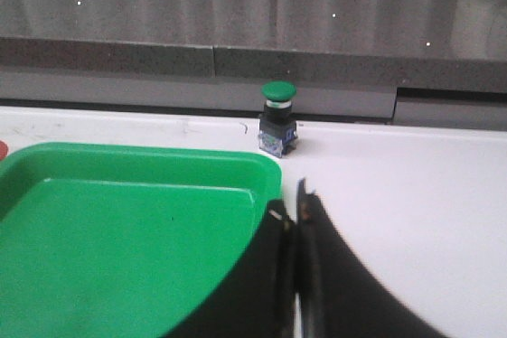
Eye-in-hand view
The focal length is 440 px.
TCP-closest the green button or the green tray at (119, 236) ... The green tray
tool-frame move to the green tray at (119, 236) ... Left by 14.4 cm, down by 15.9 cm, forward by 21.5 cm
